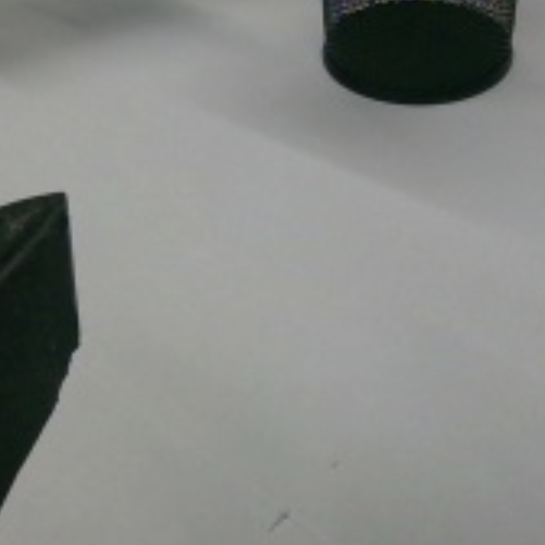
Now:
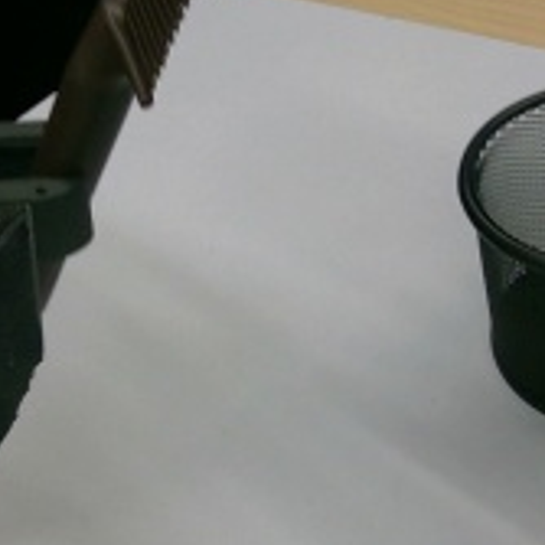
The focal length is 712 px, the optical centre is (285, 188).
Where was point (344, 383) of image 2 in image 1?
[180, 80]
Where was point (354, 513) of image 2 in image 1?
[174, 158]
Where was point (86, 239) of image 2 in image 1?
moved
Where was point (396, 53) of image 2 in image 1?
out of view
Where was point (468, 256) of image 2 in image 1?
[310, 7]
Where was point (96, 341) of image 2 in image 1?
out of view
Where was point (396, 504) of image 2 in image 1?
[217, 151]
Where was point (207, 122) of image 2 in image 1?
out of view
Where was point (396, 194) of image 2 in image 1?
out of view
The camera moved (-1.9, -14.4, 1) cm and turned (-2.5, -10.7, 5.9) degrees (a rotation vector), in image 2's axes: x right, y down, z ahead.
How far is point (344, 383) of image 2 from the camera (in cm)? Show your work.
In image 1: (180, 80)
Lens distortion: small
Corrected for the turn = (180, 80) rotated by (2.5, 10.7, -5.9) degrees = (301, 54)
Shift in y = 54 − 383 = -329 px
Pixels from centre = 54 − 188 = -134 px
Depth = (focal length × move down − pixels from centre × move ahead) / shift = (712 × (-14.4) − (-134) × 1) / (-329) = (-10252.8 − (-134)) / (-329) = -10118.8 / (-329) = 30.8 cm
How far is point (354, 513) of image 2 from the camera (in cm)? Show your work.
In image 1: (174, 158)
Lens distortion: small
Corrected for the turn = (174, 158) rotated by (2.5, 10.7, -5.9) degrees = (303, 132)
Shift in y = 132 − 513 = -381 px
Pixels from centre = 132 − 188 = -56 px
Depth = (focal length × move down − pixels from centre × move ahead) / shift = (712 × (-14.4) − (-56) × 1) / (-381) = (-10252.8 − (-56)) / (-381) = -10196.8 / (-381) = 26.8 cm
